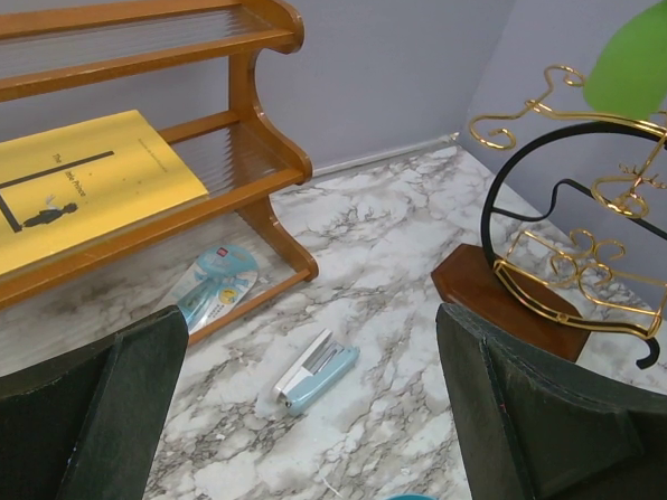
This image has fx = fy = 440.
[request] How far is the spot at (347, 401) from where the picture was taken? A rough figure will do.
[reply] about 482 mm
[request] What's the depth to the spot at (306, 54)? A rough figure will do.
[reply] about 596 mm
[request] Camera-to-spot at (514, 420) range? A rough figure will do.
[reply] about 88 mm
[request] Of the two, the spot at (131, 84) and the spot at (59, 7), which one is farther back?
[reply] the spot at (131, 84)
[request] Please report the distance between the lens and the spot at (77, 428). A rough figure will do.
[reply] about 84 mm
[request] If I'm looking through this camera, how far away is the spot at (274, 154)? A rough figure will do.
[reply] about 506 mm
